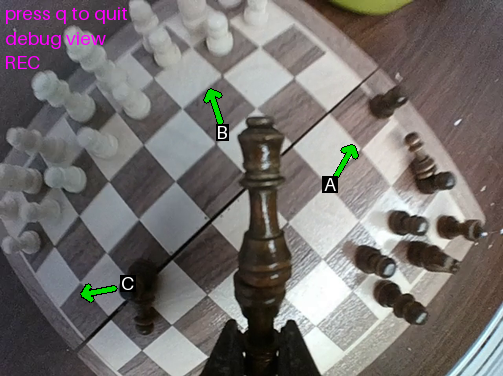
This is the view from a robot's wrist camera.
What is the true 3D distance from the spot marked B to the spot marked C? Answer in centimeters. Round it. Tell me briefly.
15 cm
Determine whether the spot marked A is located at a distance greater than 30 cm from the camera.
no
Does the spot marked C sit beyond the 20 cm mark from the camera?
no
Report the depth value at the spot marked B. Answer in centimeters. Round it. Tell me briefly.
Around 14 cm.
